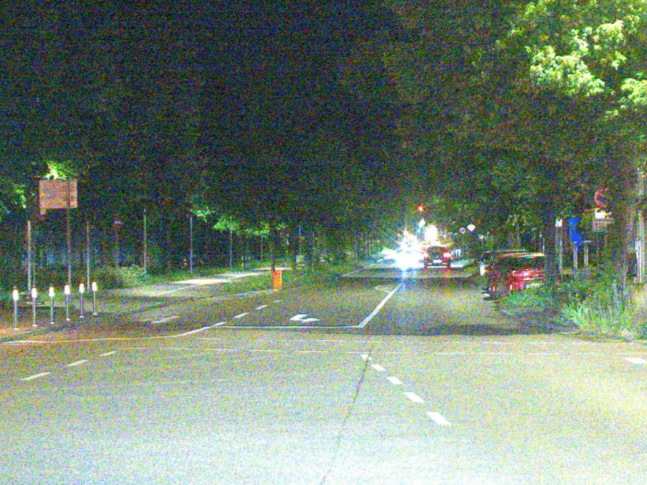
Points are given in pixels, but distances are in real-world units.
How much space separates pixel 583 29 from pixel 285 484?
2583 centimetres

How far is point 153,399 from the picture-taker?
69.5ft

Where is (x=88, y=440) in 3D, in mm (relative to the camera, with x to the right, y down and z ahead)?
(-1856, 1547, 16536)

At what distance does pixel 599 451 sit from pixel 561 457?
0.57 metres

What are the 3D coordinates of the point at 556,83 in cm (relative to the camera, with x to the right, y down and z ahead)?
(427, -290, 3823)

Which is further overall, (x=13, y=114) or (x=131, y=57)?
(x=131, y=57)

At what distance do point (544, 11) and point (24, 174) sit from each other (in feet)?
89.7

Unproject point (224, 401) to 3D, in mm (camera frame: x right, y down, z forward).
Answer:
(-1009, 1608, 21308)

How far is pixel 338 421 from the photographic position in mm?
18876

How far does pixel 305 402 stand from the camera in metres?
21.3

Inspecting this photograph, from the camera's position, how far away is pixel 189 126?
70.5 meters

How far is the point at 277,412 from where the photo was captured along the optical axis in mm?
19856

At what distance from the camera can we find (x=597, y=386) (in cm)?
2429

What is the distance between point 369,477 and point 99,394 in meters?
8.30

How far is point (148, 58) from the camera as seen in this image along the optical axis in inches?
2656

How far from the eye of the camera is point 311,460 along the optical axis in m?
15.1

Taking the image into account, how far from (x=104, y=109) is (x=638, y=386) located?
45.8m

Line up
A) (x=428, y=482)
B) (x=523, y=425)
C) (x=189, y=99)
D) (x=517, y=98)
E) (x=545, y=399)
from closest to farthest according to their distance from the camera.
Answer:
(x=428, y=482), (x=523, y=425), (x=545, y=399), (x=517, y=98), (x=189, y=99)

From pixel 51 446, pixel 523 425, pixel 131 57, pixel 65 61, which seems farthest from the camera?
pixel 131 57

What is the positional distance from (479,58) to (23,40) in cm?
1780

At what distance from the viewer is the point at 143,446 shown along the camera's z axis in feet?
52.8

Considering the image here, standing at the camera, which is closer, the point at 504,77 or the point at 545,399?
the point at 545,399

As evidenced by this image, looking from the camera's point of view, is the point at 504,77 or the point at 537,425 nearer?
the point at 537,425
